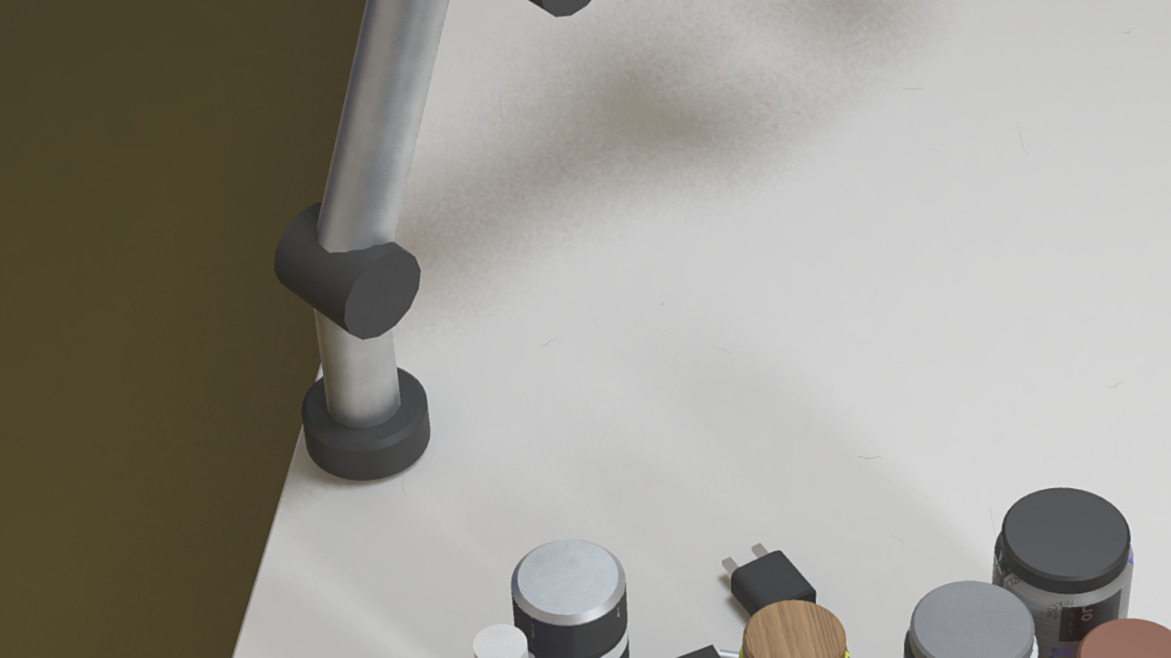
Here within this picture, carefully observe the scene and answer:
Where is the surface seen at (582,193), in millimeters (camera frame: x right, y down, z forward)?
(-2, -97, 2214)

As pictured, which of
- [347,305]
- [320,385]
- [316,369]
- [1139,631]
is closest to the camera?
[1139,631]

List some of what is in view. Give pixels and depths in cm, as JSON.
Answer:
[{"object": "jar", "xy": [1065, 565], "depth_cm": 173.8}]

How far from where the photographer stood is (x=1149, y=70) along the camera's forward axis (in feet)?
7.508

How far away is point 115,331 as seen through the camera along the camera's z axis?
3.256 m

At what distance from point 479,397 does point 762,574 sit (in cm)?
26.1

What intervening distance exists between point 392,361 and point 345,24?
1.689m

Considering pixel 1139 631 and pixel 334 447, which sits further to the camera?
pixel 334 447

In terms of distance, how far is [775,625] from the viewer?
1.748 m

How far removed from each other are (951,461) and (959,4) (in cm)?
48.5

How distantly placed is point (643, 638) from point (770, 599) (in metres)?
0.082

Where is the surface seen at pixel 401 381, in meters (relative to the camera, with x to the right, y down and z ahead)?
(-0.120, 0.034, 2.031)

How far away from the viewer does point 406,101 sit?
6.112ft

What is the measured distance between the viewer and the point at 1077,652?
1.768 meters

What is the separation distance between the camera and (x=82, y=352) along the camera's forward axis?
323.5cm

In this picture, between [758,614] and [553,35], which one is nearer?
[758,614]

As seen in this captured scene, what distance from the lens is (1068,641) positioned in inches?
69.34

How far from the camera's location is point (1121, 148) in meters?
2.226
